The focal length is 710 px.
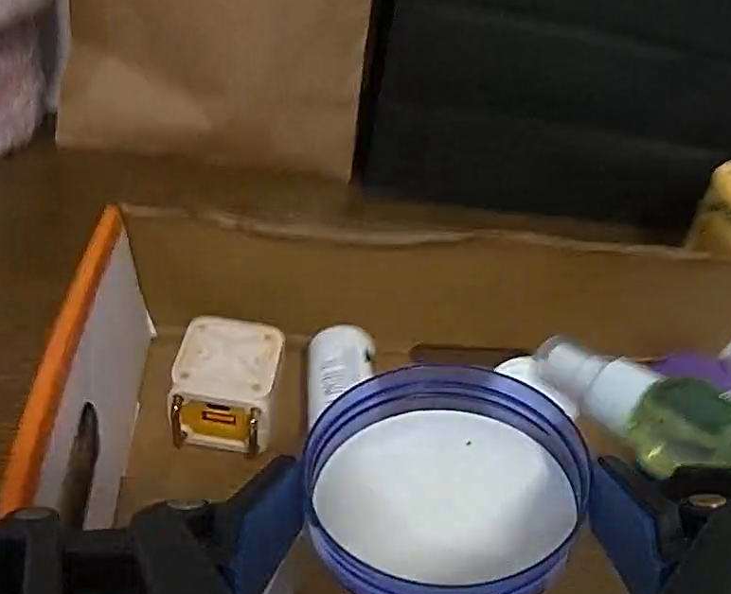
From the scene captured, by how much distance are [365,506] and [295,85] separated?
0.327m

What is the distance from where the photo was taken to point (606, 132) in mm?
419

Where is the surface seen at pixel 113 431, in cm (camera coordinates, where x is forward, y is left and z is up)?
(24.6, 9.4, -4.9)

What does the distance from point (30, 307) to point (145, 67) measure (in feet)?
0.607

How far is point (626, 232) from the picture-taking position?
0.453 m

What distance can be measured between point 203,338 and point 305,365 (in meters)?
0.055

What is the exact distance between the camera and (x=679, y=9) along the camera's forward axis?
36.9cm

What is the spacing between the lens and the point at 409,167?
17.01 inches

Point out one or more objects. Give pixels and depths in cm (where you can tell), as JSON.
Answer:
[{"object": "round blue lid", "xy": [445, 490], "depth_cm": 15.3}, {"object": "cream cube", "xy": [224, 386], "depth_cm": 25.5}, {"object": "white bottle", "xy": [341, 372]}, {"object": "open cardboard box", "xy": [454, 272], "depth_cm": 29.8}]

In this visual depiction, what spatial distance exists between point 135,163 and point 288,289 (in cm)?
20.2

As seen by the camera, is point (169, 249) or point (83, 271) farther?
point (169, 249)

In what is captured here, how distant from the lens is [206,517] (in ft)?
0.350

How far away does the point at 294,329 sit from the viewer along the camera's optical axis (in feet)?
1.016

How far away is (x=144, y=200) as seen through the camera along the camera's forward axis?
409mm

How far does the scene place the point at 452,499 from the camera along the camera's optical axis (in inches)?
5.93

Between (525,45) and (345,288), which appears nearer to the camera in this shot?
(345,288)

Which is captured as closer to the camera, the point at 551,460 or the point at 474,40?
the point at 551,460

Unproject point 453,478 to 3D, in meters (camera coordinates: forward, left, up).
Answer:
(0.155, -0.019, -0.041)
